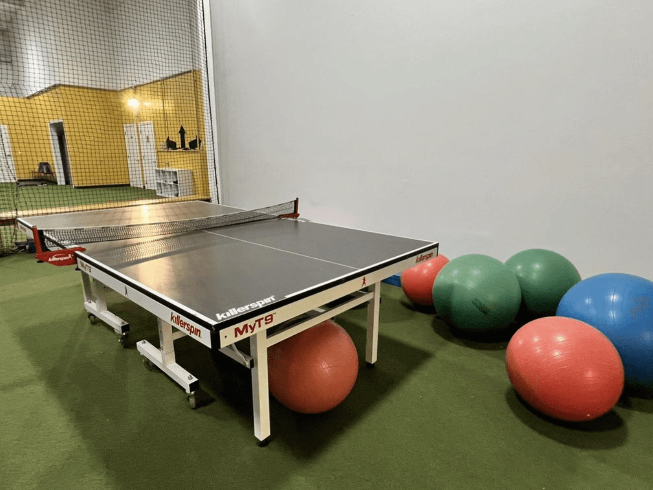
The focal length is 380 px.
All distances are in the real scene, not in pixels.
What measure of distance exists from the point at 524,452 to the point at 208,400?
5.41 ft

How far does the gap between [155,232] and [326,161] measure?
2.45 metres

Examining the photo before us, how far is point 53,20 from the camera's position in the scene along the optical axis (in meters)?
9.14

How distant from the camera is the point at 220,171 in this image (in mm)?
6063

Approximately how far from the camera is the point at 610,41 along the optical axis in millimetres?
2711

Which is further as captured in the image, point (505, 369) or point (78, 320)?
point (78, 320)

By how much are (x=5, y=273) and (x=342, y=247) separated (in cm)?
410

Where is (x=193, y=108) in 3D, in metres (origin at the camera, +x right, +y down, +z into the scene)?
(-2.24, -2.30, 6.44)

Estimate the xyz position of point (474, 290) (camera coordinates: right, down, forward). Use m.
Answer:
(1.03, 0.32, 2.65)

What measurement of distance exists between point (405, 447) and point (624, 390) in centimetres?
147

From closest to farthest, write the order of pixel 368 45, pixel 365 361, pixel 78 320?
pixel 365 361 → pixel 78 320 → pixel 368 45

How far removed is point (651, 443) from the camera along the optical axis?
6.11 ft

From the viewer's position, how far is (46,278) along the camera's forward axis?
13.5 feet

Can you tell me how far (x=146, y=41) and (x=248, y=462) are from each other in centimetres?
905

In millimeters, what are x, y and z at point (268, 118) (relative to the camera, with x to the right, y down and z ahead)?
(-775, -1689, 5115)

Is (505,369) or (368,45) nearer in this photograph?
(505,369)

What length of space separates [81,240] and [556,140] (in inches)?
137

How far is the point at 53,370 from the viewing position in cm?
242

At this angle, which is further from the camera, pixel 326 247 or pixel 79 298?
pixel 79 298

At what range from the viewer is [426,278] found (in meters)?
3.21

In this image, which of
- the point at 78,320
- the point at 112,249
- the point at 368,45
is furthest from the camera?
the point at 368,45

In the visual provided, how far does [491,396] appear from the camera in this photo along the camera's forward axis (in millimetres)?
2224

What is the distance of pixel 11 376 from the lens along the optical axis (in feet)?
7.70
